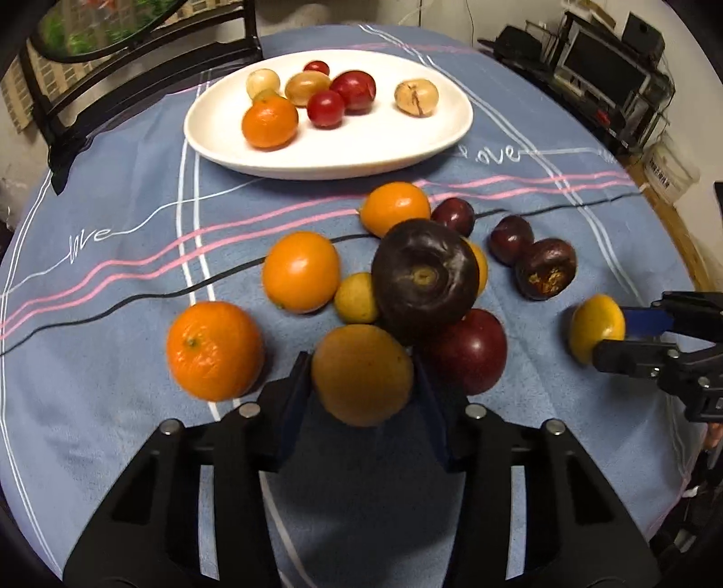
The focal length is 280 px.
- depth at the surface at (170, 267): 0.144 metres
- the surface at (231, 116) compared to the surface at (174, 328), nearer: The surface at (174, 328)
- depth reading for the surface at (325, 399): 0.102 metres
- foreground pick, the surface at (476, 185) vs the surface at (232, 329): The surface at (232, 329)
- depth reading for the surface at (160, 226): 0.156 metres
